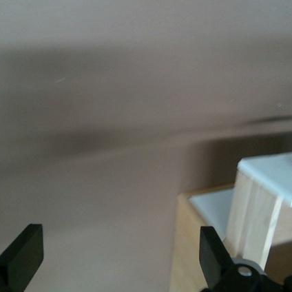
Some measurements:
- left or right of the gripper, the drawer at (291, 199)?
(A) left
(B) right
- (B) right
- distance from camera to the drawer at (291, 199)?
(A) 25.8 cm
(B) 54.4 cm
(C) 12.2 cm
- (A) 25.8 cm
